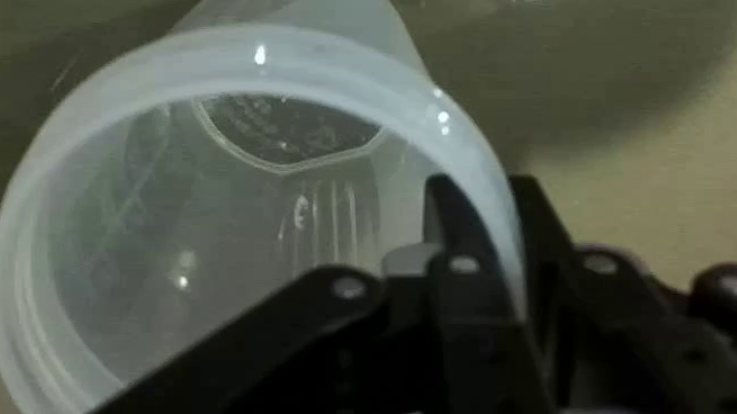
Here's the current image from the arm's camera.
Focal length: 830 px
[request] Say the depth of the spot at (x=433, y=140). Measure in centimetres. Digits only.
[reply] 14.7
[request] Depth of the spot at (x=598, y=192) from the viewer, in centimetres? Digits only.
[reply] 28.2
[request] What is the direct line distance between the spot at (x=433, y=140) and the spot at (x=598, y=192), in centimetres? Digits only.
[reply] 15.0
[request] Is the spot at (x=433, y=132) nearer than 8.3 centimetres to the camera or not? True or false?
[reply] False
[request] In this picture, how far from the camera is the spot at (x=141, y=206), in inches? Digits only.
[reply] 8.2
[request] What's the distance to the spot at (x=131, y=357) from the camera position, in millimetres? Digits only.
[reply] 186
